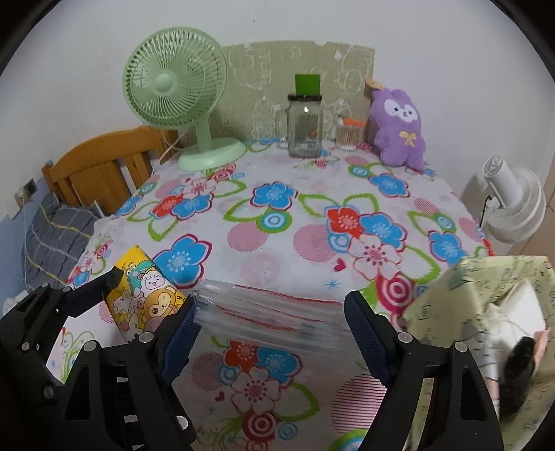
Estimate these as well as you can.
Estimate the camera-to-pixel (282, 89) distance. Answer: ~44.8 centimetres
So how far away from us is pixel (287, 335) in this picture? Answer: ~10.0 centimetres
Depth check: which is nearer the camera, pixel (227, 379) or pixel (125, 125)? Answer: pixel (227, 379)
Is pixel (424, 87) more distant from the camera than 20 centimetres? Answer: yes
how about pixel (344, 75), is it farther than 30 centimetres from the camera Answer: yes
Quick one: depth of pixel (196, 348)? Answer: ~16.9 centimetres
